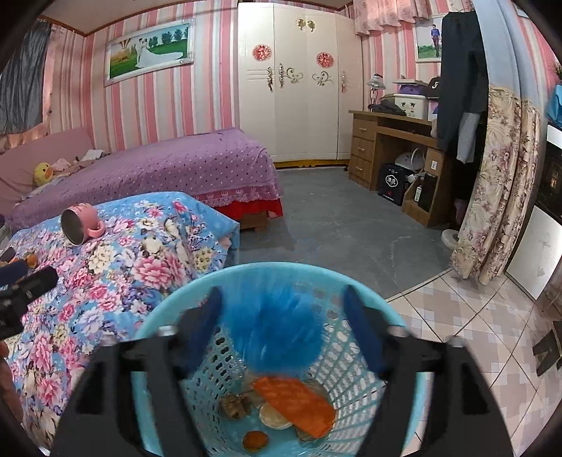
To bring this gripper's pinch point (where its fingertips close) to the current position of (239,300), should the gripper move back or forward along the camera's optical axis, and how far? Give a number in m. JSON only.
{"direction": "forward", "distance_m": 0.113}

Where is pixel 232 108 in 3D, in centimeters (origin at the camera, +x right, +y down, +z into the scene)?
(-66.6, -164.2, 252.5)

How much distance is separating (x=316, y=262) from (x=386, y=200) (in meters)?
1.09

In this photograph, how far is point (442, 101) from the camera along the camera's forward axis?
0.82 m

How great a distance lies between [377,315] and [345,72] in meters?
2.93

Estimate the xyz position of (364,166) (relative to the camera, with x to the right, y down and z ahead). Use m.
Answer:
(0.794, -0.616, 1.919)

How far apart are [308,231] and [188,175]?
75.0 centimetres

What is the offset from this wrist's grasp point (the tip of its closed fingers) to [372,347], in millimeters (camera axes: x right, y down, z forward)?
(35, 10, -58)

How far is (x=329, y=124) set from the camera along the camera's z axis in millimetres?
2377

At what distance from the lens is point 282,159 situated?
2.46 metres

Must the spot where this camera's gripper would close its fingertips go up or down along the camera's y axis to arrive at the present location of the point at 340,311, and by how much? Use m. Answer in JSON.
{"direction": "down", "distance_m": 0.056}

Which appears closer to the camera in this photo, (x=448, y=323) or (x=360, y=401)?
(x=360, y=401)

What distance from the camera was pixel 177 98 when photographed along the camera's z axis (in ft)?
7.29

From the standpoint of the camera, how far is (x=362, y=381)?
19.8cm

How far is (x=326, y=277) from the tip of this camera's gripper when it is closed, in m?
0.11

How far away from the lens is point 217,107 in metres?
2.46

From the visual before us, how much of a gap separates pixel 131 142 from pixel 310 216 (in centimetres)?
265.8

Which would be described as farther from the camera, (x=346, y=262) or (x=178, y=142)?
(x=178, y=142)

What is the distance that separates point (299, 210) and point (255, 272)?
1330 millimetres

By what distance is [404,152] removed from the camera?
167.3cm

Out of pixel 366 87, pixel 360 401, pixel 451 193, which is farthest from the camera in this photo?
pixel 366 87

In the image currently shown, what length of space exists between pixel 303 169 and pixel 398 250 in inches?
64.91

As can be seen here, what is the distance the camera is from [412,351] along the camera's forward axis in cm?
6.0

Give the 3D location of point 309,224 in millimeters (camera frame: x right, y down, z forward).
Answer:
(175, -40, 1362)

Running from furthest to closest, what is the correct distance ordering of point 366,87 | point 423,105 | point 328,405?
point 366,87 > point 423,105 > point 328,405

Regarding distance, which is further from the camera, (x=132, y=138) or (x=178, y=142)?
(x=132, y=138)

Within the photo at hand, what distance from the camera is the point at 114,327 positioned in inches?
6.15
